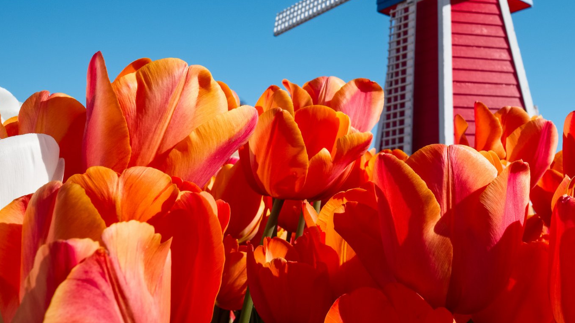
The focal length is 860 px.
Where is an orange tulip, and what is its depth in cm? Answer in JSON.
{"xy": [441, 225], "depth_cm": 32.3}
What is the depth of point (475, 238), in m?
0.32
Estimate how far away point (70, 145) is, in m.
0.35
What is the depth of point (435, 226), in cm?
32.1
